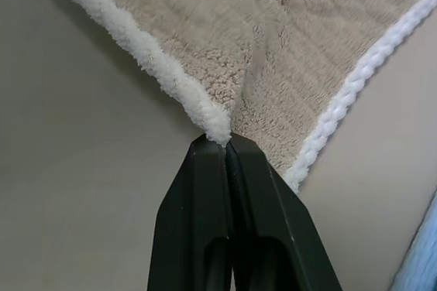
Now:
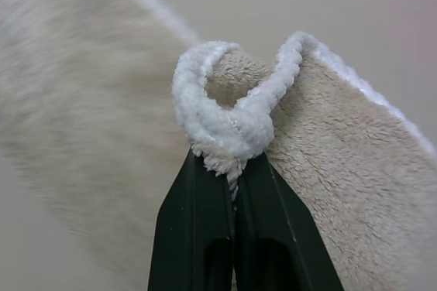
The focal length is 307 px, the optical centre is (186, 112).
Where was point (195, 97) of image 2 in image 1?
moved
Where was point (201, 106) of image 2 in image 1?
moved
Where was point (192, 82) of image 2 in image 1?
moved
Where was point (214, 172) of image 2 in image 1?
moved
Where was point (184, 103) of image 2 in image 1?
moved
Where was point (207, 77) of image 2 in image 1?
moved
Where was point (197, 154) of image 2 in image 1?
moved
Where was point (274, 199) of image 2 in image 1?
on the gripper
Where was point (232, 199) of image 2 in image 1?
on the gripper
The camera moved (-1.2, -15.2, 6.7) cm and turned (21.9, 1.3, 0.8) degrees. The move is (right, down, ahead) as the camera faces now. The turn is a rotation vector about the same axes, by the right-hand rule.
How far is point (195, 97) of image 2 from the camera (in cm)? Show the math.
In image 1: it moved, so can't triangulate
Estimated depth ≈ 7.7 cm
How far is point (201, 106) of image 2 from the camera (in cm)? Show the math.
In image 1: it moved, so can't triangulate
Estimated depth ≈ 7.5 cm
